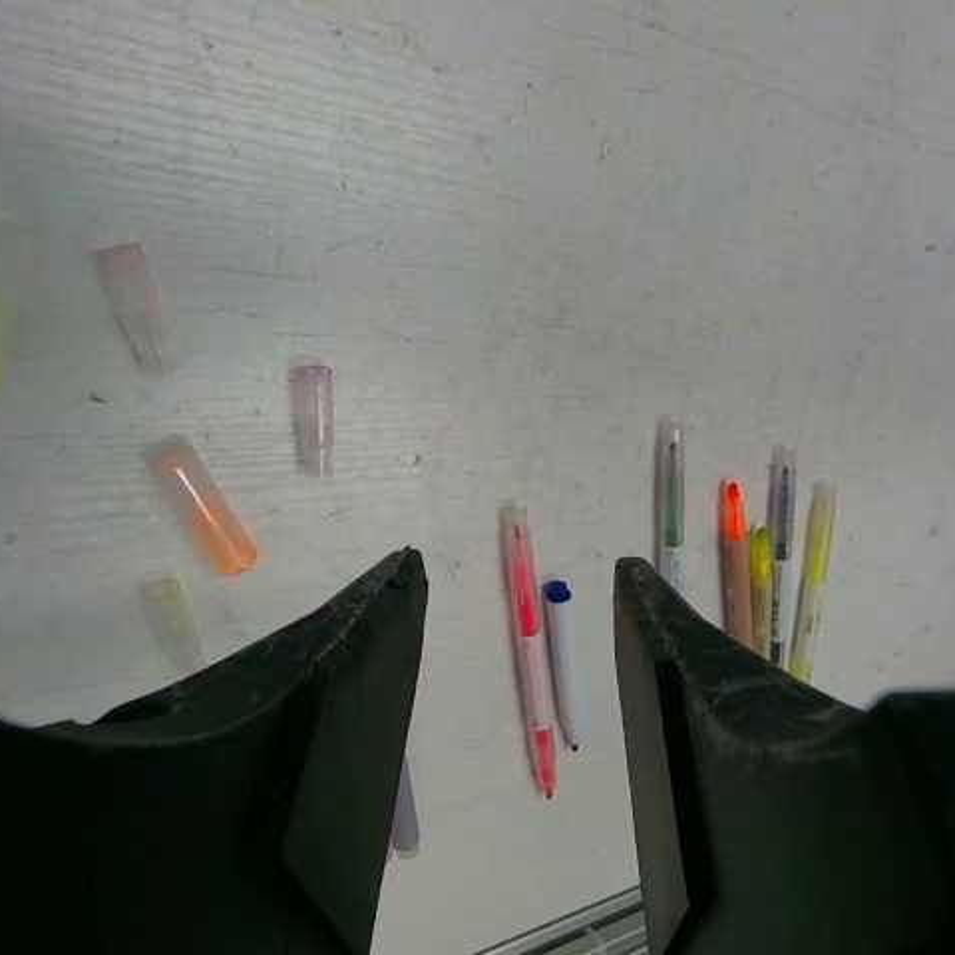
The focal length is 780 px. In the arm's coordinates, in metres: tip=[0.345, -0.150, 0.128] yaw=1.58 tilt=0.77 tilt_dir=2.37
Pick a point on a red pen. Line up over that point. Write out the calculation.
Red pen: at (534, 661)
Where the gripper would land: (322, 429)
Offset right in the picture ≈ 0.072 m
Offset up in the picture ≈ -0.107 m
Picture right, in the arm's axes = (cos(yaw), sin(yaw)) = (cos(1.58), sin(1.58)) = (-0.009, 1.000)
Picture up, in the arm's axes = (-sin(yaw), cos(yaw)) = (-1.000, -0.009)
Move = offset right × picture right + offset up × picture up = 0.072 × (-0.009, 1.000) + (-0.107) × (-1.000, -0.009) = (0.106, 0.073) m
Goal = tip + move = (0.345, -0.150) + (0.106, 0.073) = (0.451, -0.077) m
Length of the move = √(0.106² + 0.073²) = 0.129 m
Already lined up (within 0.02 m)? 0.129 ≥ 0.02, so no
